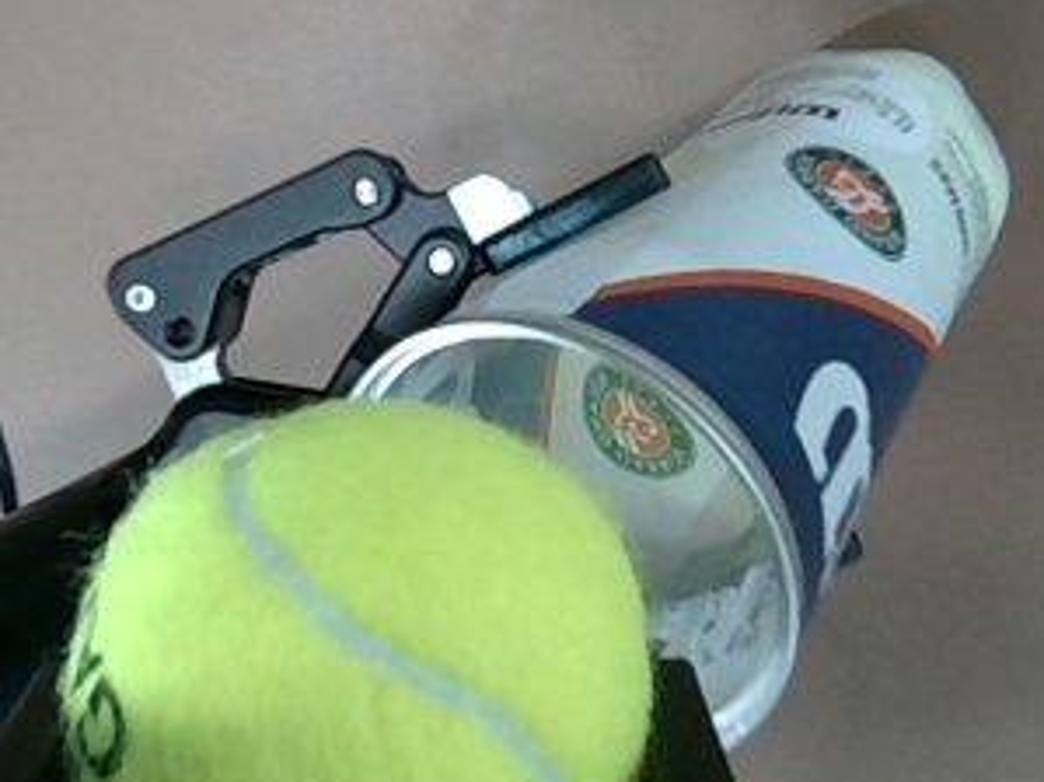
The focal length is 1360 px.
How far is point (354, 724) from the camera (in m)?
0.125
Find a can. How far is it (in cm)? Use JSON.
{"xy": [721, 350], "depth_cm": 18.1}
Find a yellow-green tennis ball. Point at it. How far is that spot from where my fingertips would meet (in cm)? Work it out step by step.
Where the fingertips would meet: pixel (366, 717), depth ≈ 16.4 cm
Yellow-green tennis ball: pixel (357, 675), depth ≈ 12.7 cm
Ahead = object depth - fingertip depth = 12.7 - 16.4 = -3.7 cm
Right of the fingertips ≈ 0.2 cm
Down from the fingertips ≈ -1.7 cm
Total distance = √(ahead² + right² + down²) = √((-3.7)² + 0.2² + (-1.7)²) = 4.1 cm
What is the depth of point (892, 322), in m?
0.214
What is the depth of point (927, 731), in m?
0.425
